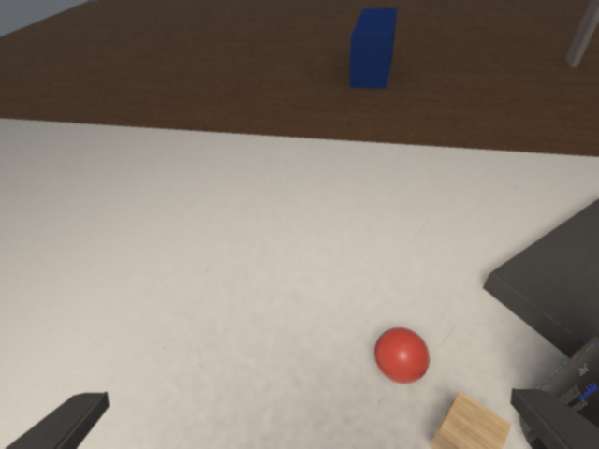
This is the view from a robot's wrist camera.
Checking the ball near (401, 355) against the surface at (182, 265), the farther from the camera turns out to be the surface at (182, 265).
From the cube near (470, 427) to the surface at (264, 82) it is 238.6 cm.
From the viewpoint of this photo, the cube near (470, 427) is 22.4 cm away.
The range from the camera to the surface at (569, 166) is 45.0 cm.
The segment joining the ball near (401, 355) and the surface at (218, 238) has a length of 24.6 cm.
The distance from the camera to the surface at (264, 82) is 232.1 cm.
